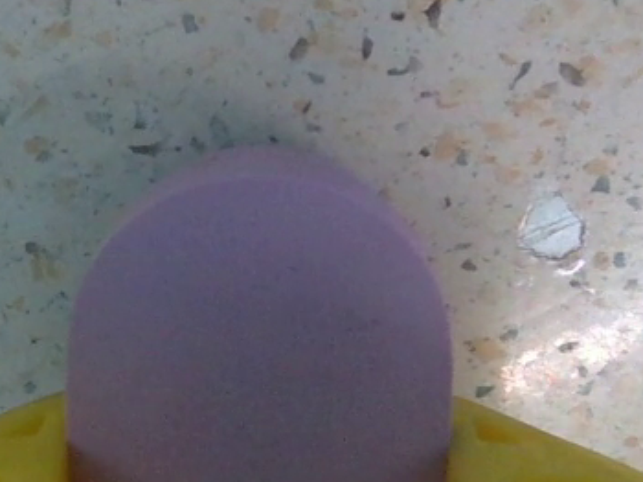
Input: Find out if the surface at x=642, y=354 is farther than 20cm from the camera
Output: no
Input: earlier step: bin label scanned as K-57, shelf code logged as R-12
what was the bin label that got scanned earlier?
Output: it was K-57
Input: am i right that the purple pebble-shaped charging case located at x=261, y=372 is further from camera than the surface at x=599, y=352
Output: no
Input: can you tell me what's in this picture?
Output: a smooth purple object with a rounded end sits between two yellow gripper fingers, over a pale speckled surface with a shiny patch of light on the right.
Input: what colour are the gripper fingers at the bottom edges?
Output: they're yellow.
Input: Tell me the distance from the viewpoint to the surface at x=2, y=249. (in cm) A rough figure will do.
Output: 9cm
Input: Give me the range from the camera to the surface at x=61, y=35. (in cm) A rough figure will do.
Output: 8cm
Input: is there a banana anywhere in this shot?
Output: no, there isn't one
